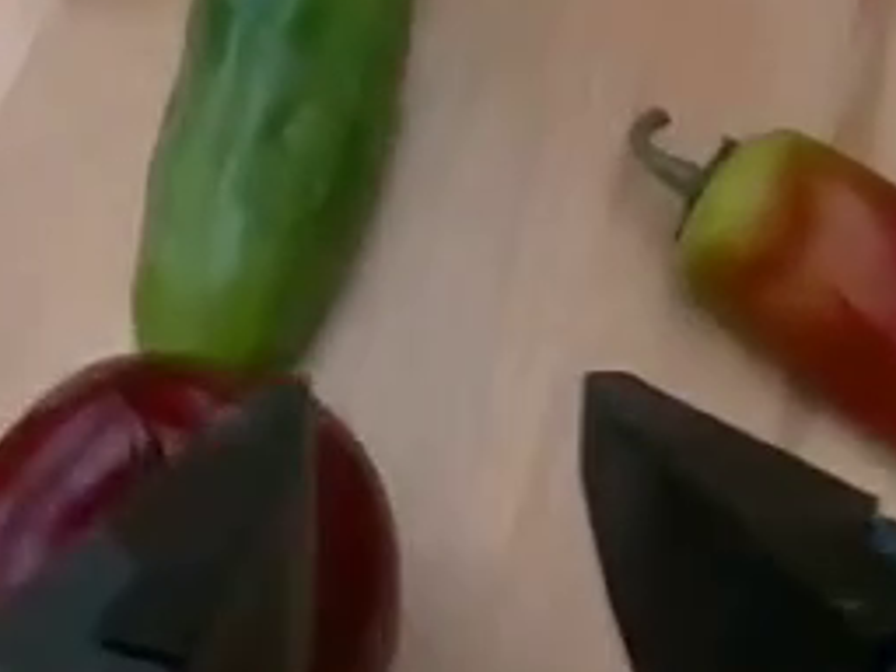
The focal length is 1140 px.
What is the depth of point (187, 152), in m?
0.223
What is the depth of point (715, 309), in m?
0.235
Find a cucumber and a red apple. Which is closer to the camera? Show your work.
Cucumber: at (281, 113), depth ≈ 22.1 cm
Red apple: at (127, 411), depth ≈ 16.0 cm
Depths: 16.0 < 22.1
Closer: red apple
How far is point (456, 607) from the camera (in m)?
0.223
